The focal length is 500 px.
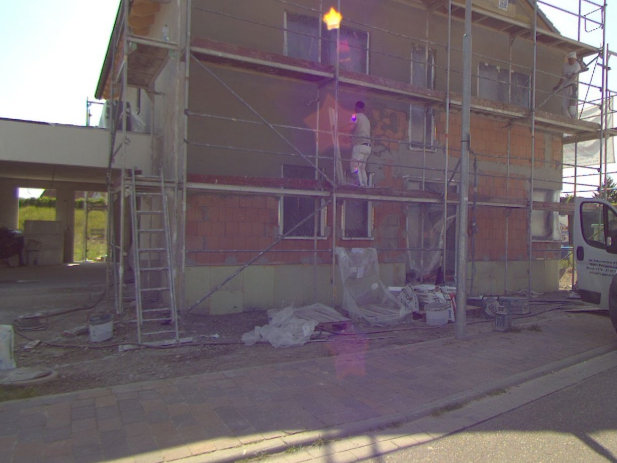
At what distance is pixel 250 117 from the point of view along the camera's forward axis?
922 centimetres

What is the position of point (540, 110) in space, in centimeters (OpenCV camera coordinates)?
(548, -275, 1122)

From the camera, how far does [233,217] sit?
30.0ft

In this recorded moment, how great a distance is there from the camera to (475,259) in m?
11.8

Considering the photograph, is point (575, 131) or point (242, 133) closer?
point (242, 133)

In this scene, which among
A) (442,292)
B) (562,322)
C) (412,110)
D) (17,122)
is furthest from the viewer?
(412,110)

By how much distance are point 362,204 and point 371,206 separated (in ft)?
0.68

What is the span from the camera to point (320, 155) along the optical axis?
9815 millimetres

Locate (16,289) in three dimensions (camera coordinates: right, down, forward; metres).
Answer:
(-5.28, 1.02, 9.70)

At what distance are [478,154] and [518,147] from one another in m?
1.44

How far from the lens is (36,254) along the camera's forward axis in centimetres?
1570

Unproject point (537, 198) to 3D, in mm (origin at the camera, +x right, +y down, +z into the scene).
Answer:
(5412, -744, 11241)

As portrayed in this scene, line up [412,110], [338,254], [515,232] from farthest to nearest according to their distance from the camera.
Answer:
[515,232], [412,110], [338,254]

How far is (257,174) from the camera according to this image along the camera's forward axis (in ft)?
27.2

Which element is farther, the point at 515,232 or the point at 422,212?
the point at 515,232

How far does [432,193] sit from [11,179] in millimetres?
13266

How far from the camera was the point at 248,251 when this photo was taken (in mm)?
9279

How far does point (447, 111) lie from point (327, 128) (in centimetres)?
394

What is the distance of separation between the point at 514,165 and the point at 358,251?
209 inches

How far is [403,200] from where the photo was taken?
35.3 feet

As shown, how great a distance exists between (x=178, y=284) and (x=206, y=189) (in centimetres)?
172

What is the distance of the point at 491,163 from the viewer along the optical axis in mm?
11904

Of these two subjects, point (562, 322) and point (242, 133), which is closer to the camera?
point (562, 322)
